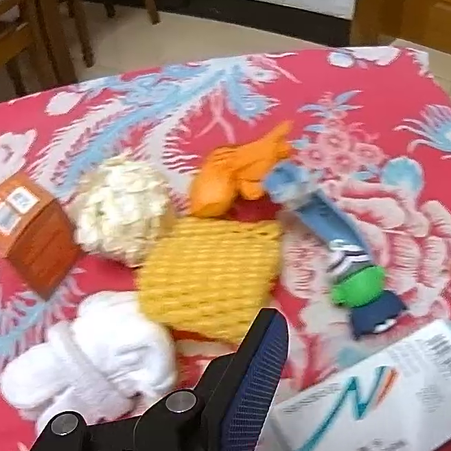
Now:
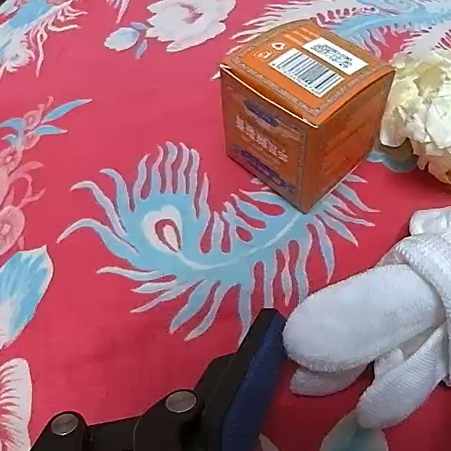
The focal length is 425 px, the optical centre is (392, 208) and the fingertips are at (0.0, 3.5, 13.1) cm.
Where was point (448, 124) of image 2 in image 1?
[88, 227]
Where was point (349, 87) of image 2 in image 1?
[22, 223]
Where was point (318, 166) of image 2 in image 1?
[28, 274]
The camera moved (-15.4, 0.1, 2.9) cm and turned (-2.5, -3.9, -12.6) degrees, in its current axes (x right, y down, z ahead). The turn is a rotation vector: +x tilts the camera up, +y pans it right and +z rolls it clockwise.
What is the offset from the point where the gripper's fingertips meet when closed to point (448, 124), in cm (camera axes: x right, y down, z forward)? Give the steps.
Match in image 1: (88, 227)
Lens distortion: too large to triangulate
Depth ≈ 14.9 cm
Right of the camera = (x - centre x) * depth / focal length = (448 - 392) * 14.9 / 425 = 2.0 cm
Down from the camera = (y - centre y) * depth / focal length = (124 - 208) * 14.9 / 425 = -2.9 cm
From the fingertips = (right, down, depth) - fingertips = (2.0, -2.9, 14.9) - (0.0, 3.5, 13.1) = (2.0, -6.4, 1.8) cm
Between the fingers? no
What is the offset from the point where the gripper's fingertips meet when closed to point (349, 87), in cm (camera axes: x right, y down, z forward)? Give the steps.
Match in image 1: (22, 223)
Lens distortion: too large to triangulate
Depth ≈ 13.1 cm
Right of the camera = (x - centre x) * depth / focal length = (349 - 392) * 13.1 / 425 = -1.3 cm
Down from the camera = (y - centre y) * depth / focal length = (87 - 208) * 13.1 / 425 = -3.7 cm
From the fingertips = (right, down, depth) - fingertips = (-1.3, -3.7, 13.1) - (0.0, 3.5, 13.1) = (-1.3, -7.2, 0.0) cm
Between the fingers? no
